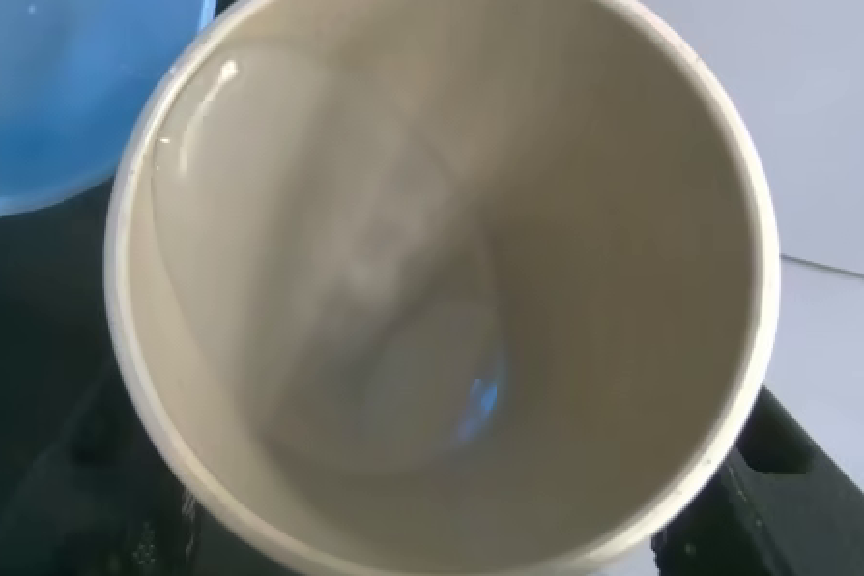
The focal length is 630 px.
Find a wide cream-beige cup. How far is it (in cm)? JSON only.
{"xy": [443, 273], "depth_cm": 12.6}
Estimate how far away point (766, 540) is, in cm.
6.9
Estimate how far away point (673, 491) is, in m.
0.067
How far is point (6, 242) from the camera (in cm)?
19.4
